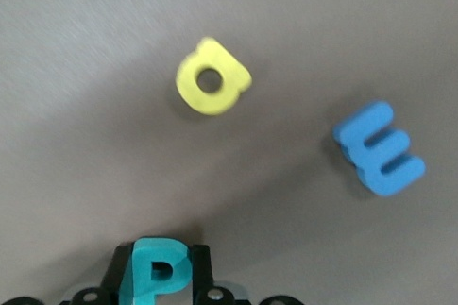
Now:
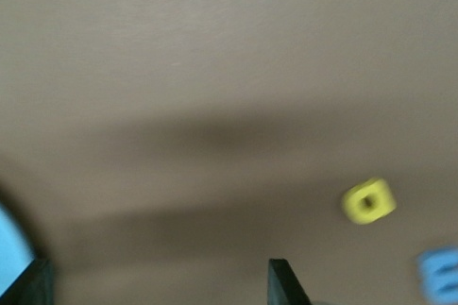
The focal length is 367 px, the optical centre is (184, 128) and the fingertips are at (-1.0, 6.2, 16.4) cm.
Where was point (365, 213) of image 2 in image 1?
[213, 95]
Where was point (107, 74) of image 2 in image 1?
out of view
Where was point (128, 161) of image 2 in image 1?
out of view
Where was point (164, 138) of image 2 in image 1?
out of view
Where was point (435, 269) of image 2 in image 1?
[362, 142]
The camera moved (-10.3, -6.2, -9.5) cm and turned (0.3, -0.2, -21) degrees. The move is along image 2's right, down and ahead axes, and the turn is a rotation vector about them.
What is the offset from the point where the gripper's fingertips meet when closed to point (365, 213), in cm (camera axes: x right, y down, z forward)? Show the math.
Match in image 1: (213, 95)
Lens distortion: small
With the camera's turn undone = (213, 95) rotated by (-0.3, 0.2, 21) degrees = (224, 110)
Shift in x = 224 - 365 = -141 px
Pixels from centre = 224 - 184 = 40 px
Depth = (focal length · move right - pixels from centre · move ahead) / shift = (367 · (-10.3) - 40 · (-9.5)) / (-141) = (-3780.1 - (-380)) / (-141) = -3400.1 / (-141) = 24.1 cm
Right of the camera = (x - centre x) · depth / focal length = (365 - 184) · 24.1 / 367 = 11.9 cm
Down from the camera = (y - centre y) · depth / focal length = (213 - 128) · 24.1 / 367 = 5.6 cm
From the fingertips = (right, down, depth) - fingertips = (11.9, 5.6, 24.1) - (-1.0, 6.2, 16.4) = (12.9, -0.6, 7.7) cm
Between the fingers? no
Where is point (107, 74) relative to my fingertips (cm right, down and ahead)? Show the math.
Match in image 1: out of view, so can't triangulate
Depth ≈ 23.7 cm
Right of the camera = (x - centre x) · depth / focal length = (107 - 184) · 23.7 / 367 = -5.0 cm
Down from the camera = (y - centre y) · depth / focal length = (74 - 128) · 23.7 / 367 = -3.5 cm
From the fingertips = (right, down, depth) - fingertips = (-5.0, -3.5, 23.7) - (-1.0, 6.2, 16.4) = (-4.0, -9.7, 7.3) cm
Between the fingers? no
